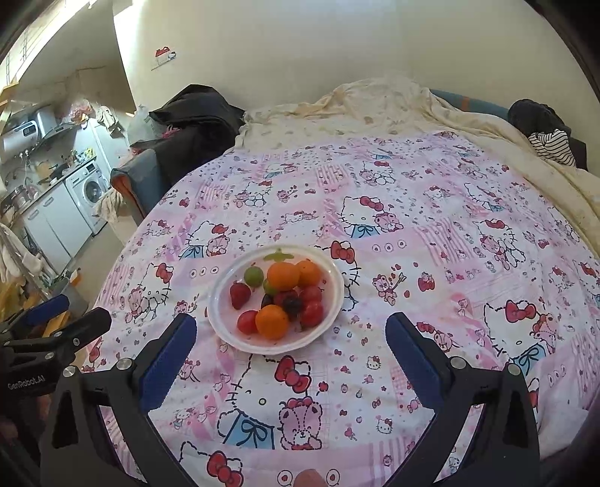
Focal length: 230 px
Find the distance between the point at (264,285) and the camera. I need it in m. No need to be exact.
Around 0.33 m.
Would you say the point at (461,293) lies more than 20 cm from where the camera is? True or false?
true
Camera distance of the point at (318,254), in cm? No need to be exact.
About 36 cm.
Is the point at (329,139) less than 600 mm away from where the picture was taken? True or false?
false
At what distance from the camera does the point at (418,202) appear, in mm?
420 mm from the camera.
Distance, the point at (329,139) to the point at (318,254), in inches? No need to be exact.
Roughly 27 in in a straight line.
